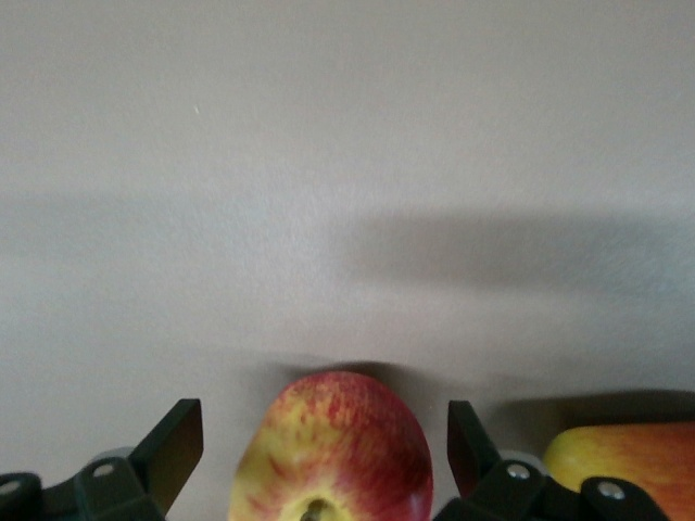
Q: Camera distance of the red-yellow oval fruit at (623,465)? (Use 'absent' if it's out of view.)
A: 0.134 m
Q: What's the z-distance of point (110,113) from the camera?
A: 0.203 m
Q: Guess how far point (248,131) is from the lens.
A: 0.191 m
